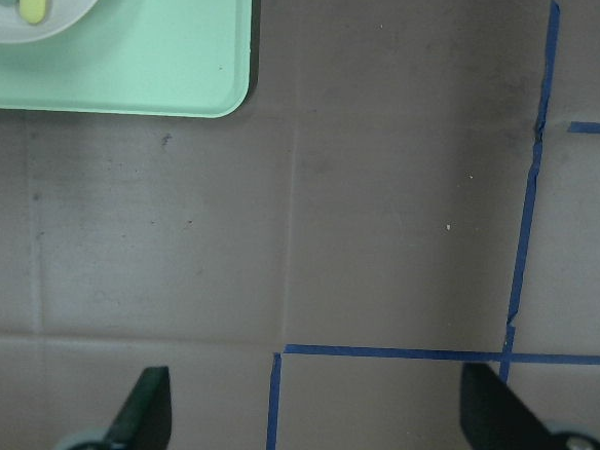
distance gripper fingertips→the mint-green tray seen at x=162, y=46? Use inches.
Answer:
Estimated at 14.1 in.
